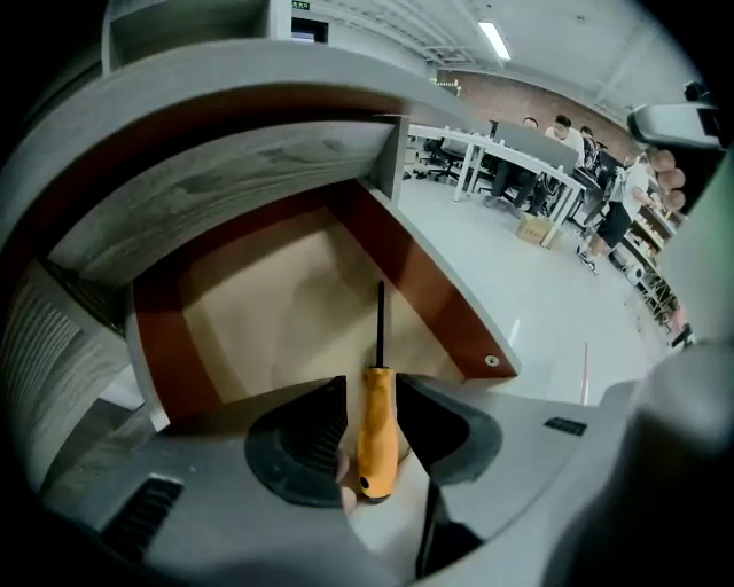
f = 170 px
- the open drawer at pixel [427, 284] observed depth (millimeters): 132
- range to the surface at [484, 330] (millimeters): 109
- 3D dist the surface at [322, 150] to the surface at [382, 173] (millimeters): 59
